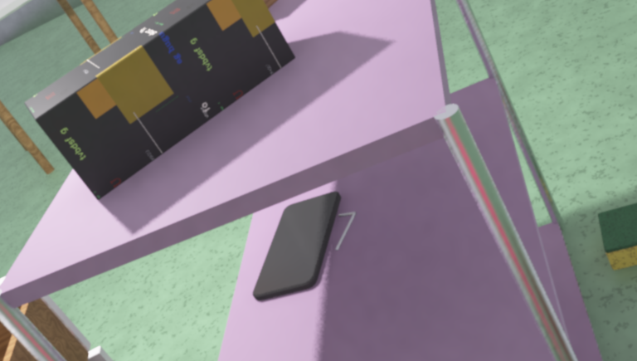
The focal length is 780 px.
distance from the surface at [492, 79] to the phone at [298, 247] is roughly 0.313 m
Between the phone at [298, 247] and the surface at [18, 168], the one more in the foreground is the phone at [298, 247].
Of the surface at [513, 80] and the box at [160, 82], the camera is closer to the box at [160, 82].
